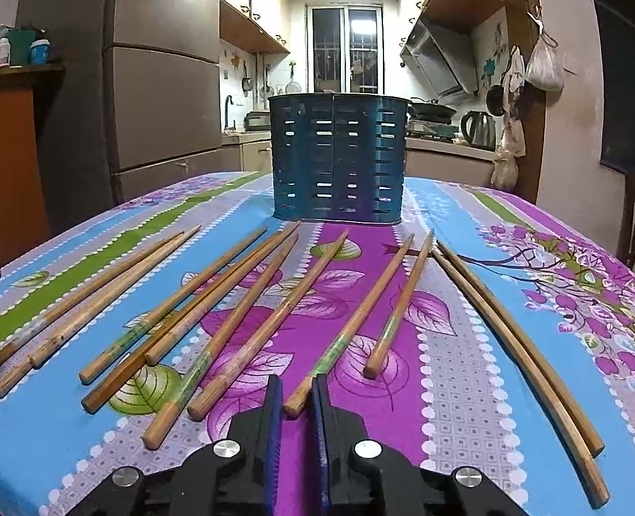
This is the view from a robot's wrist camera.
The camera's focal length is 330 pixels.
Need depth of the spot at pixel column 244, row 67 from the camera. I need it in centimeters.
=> 279
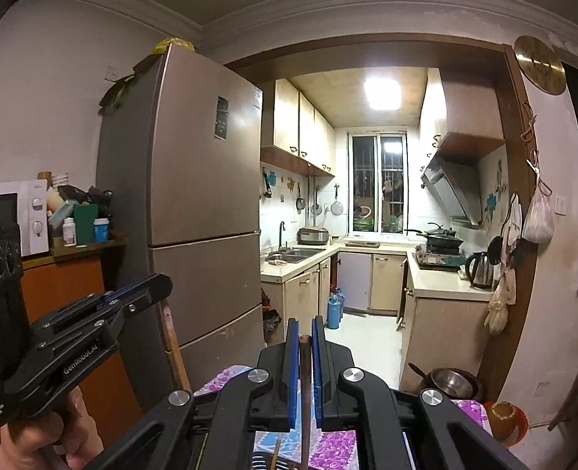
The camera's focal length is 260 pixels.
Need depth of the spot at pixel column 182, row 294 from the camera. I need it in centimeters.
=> 80
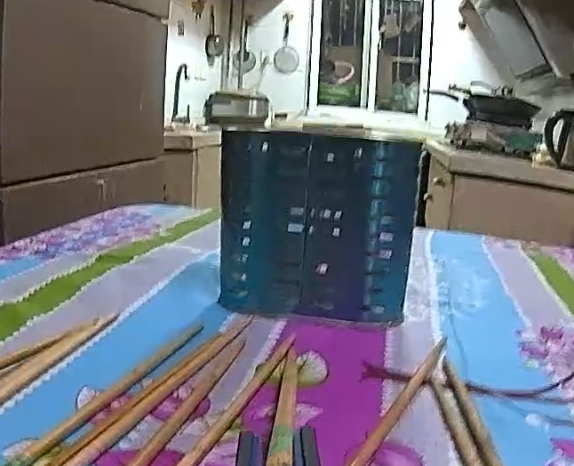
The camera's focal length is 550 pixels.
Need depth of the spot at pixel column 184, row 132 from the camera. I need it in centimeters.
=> 185
